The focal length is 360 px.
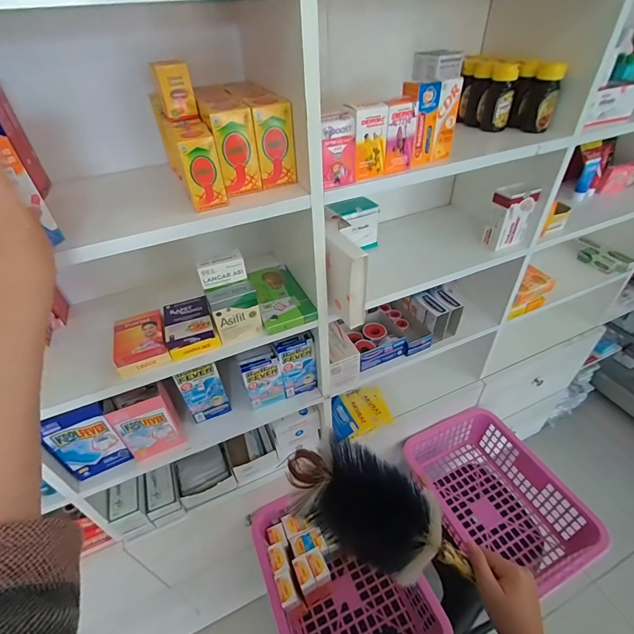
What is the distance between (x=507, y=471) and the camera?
105.0cm

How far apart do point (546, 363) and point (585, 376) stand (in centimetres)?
36.5

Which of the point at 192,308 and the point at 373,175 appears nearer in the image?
the point at 373,175

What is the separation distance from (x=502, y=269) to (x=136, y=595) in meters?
1.379

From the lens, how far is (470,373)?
3.406 feet

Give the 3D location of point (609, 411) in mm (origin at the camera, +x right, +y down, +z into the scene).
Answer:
(1311, 423, 1608)

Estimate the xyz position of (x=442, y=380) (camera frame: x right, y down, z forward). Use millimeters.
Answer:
(368, 187, 1054)

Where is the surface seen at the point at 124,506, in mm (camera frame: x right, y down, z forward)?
(-388, 381, 721)

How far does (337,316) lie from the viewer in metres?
0.625

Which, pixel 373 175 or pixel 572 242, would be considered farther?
pixel 572 242

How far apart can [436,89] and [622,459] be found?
1.729m

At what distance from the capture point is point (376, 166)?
1.646 feet

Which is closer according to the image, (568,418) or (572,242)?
(572,242)

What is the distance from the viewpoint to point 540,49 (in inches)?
25.26

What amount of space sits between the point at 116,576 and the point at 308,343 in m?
0.996

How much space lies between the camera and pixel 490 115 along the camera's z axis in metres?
0.656

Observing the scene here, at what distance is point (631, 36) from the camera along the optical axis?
0.801 metres

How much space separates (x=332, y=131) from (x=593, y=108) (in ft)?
1.688

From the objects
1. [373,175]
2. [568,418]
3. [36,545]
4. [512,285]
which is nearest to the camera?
[36,545]

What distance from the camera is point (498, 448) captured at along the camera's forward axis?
3.488 ft

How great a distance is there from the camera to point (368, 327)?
0.845 m

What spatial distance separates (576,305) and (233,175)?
1.256 metres

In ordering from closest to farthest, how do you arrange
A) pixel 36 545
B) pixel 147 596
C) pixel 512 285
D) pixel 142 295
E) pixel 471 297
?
pixel 36 545 → pixel 142 295 → pixel 512 285 → pixel 471 297 → pixel 147 596
